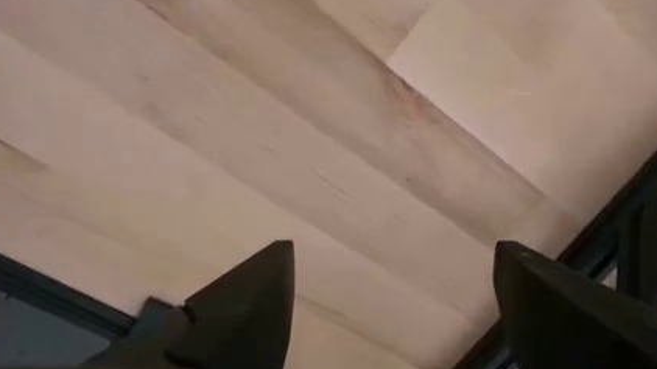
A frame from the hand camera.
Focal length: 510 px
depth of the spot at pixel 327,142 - 26.4 cm.
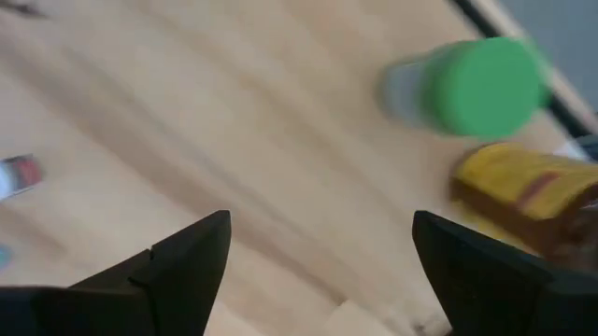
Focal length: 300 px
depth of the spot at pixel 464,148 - 23.6 cm.
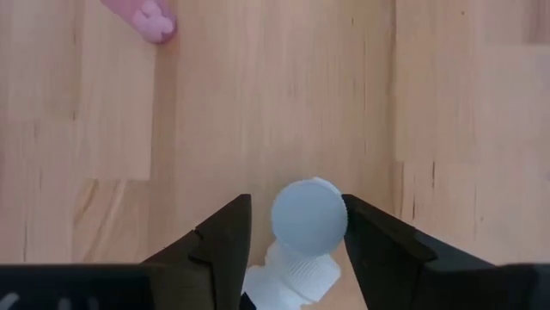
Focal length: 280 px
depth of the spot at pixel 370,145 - 15.4 cm.
